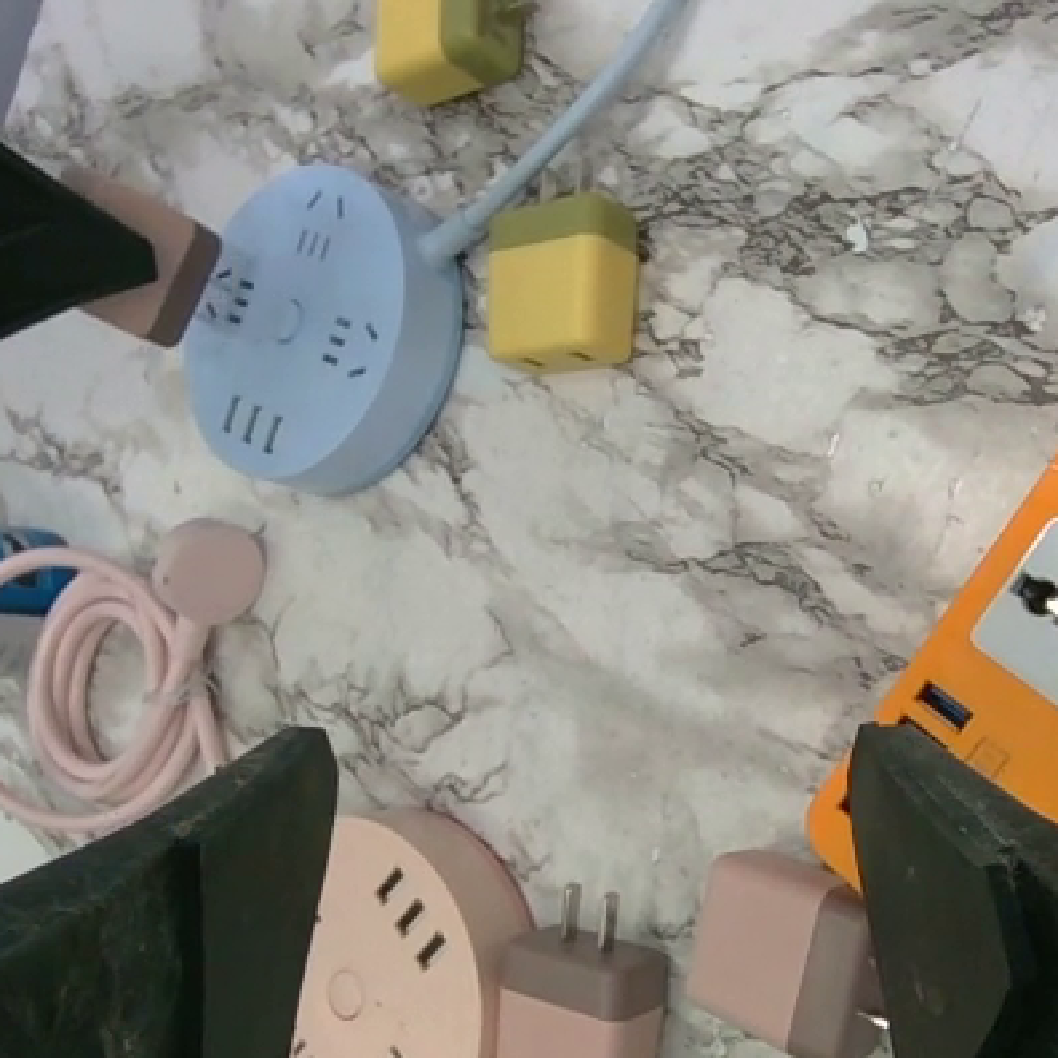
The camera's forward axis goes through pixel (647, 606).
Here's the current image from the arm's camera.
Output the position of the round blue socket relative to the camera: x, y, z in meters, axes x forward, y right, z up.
[0.383, -0.106, 0.092]
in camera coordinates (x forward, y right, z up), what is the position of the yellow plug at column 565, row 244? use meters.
[0.331, -0.023, 0.103]
